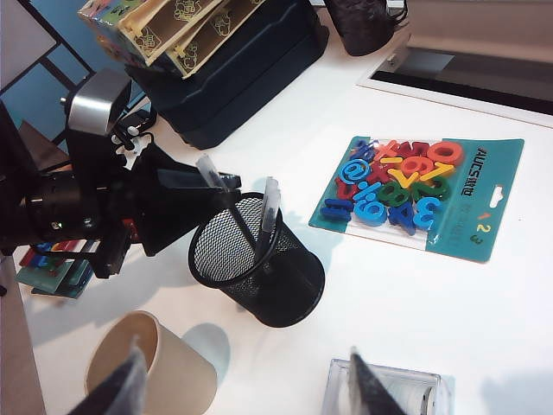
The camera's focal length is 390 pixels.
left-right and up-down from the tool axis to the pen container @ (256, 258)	1.6 centimetres to the left, 12.4 centimetres down
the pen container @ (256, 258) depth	32.2 centimetres
